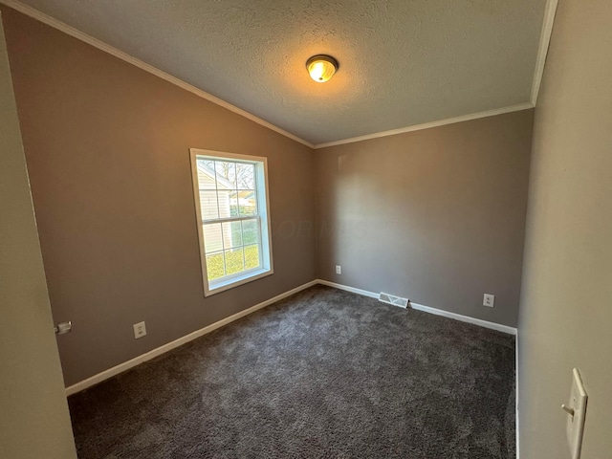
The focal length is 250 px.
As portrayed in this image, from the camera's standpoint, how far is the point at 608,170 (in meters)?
0.35

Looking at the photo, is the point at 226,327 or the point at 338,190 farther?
the point at 338,190

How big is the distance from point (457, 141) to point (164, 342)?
3386 mm

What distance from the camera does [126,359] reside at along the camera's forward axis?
2.09m

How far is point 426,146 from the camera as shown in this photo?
2.67m

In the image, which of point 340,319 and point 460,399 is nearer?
point 460,399

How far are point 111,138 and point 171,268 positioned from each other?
1152 mm

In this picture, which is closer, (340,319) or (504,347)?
(504,347)

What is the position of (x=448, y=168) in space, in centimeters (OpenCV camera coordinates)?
(145, -62, 256)

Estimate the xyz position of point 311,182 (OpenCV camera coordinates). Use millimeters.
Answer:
(76, -686, 3656)

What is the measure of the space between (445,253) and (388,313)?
0.90 meters

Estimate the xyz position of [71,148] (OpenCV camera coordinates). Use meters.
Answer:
(-1.63, -0.56, 1.76)

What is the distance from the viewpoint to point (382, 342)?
2.34m

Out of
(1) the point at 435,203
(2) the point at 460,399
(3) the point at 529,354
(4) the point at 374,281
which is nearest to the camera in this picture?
(3) the point at 529,354

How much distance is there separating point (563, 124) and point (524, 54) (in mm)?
1218

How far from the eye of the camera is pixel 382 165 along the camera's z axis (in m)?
3.00

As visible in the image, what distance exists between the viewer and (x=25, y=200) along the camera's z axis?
0.60 m

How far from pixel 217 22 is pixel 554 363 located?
218 cm

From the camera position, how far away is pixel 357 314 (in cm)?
290

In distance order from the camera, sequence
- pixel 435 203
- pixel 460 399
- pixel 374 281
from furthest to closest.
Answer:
pixel 374 281
pixel 435 203
pixel 460 399

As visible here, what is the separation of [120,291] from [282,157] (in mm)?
2201

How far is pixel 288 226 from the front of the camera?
3.38 meters

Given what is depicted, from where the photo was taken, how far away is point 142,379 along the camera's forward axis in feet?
6.42
